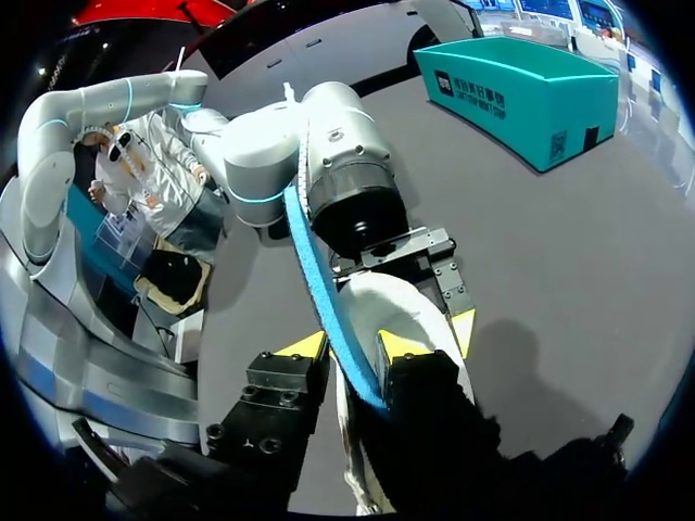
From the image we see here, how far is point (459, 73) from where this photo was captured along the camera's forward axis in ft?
0.905

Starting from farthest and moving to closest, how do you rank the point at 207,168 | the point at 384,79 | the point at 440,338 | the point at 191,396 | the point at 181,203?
the point at 384,79 > the point at 181,203 > the point at 191,396 > the point at 207,168 > the point at 440,338

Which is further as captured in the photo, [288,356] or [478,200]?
[478,200]

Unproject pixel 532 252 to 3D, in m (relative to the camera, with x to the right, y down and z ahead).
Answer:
(0.191, 0.002, 0.190)

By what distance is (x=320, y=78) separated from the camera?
1.837 metres

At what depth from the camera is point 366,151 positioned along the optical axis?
214 mm

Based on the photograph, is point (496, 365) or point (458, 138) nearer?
point (496, 365)

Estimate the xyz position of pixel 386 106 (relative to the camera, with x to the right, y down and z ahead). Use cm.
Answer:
(9.2, -39.5, 54.2)

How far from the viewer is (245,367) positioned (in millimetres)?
260

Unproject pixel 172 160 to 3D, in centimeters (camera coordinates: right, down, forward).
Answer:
(-88.7, -44.4, 80.9)

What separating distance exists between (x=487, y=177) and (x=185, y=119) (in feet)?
1.875

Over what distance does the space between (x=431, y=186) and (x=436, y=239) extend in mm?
157

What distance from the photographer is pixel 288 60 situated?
161.2 cm

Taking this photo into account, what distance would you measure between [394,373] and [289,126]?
27.8cm

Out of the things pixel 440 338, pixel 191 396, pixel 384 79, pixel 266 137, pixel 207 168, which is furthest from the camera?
pixel 384 79

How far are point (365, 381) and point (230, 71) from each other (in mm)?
2657

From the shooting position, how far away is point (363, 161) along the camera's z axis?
0.215 metres

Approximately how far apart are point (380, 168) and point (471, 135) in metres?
0.297

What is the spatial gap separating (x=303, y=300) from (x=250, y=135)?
218mm

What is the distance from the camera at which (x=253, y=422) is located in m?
0.055

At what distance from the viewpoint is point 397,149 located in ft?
1.285

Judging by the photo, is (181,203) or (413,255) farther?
(181,203)

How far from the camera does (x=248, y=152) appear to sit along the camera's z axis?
0.763 ft
